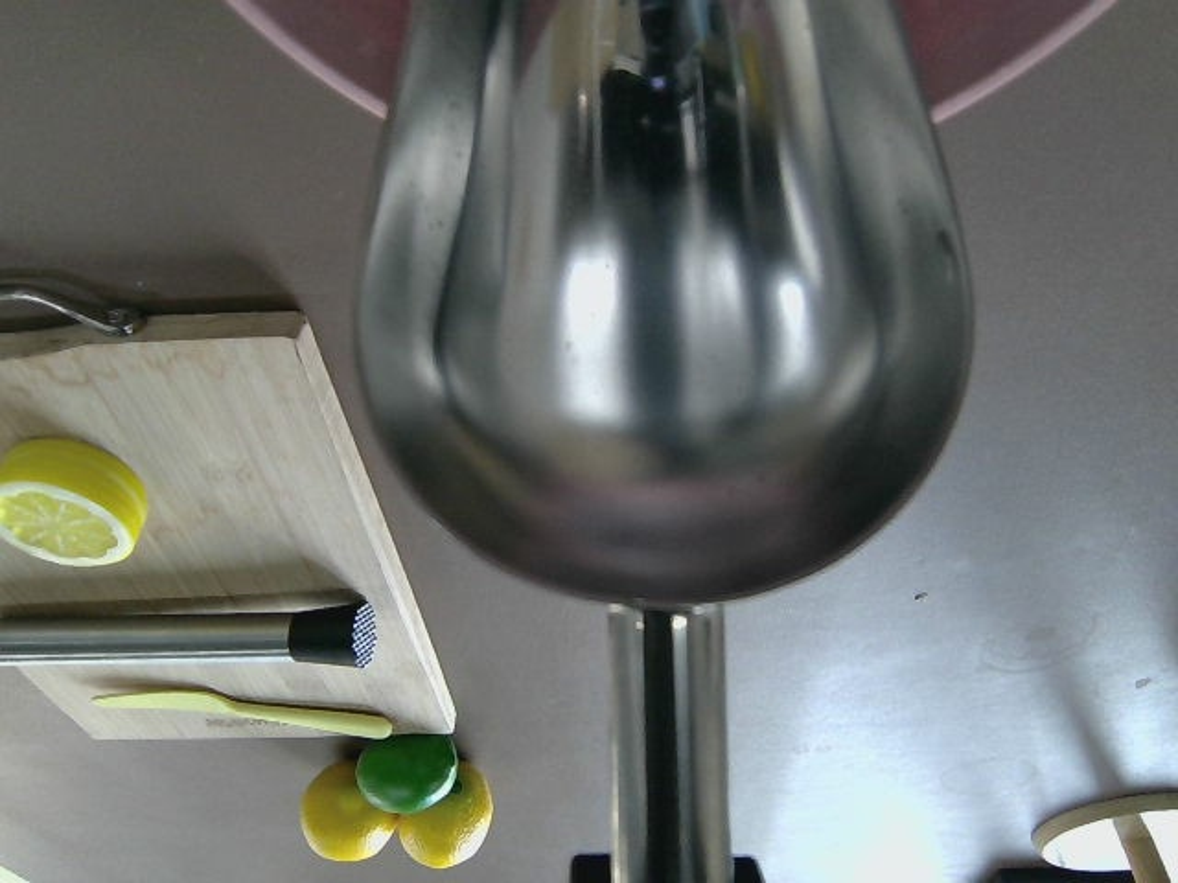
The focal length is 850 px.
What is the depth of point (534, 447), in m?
0.123
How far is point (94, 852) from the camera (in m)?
0.756
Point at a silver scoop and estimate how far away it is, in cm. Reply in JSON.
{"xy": [663, 313], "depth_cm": 11.9}
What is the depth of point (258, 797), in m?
0.656
